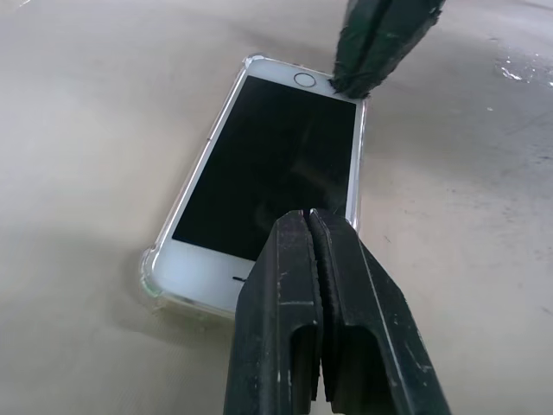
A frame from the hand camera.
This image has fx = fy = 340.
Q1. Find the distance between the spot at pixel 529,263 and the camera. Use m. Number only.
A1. 0.111

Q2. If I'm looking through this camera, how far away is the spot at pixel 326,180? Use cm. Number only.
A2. 11.9

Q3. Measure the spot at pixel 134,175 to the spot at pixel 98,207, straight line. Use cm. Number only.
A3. 1.5

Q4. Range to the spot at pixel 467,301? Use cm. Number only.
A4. 9.9

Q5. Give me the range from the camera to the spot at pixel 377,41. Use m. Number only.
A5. 0.116

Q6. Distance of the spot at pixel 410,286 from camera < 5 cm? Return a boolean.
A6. false

